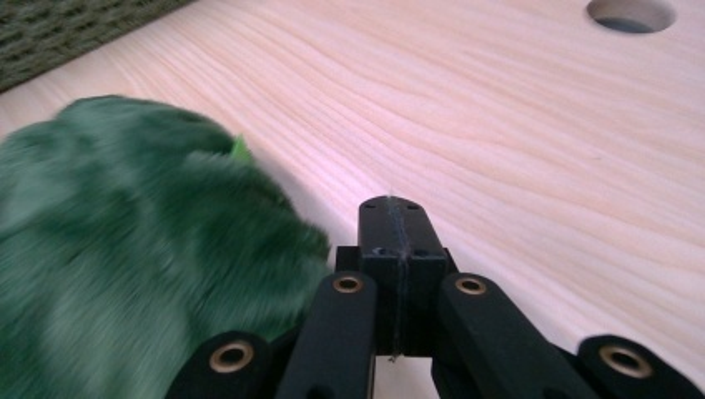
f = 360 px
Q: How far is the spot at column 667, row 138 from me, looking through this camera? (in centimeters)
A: 17.7 centimeters
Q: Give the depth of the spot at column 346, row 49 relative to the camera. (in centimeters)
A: 24.8 centimeters
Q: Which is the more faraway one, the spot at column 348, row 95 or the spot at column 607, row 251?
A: The spot at column 348, row 95
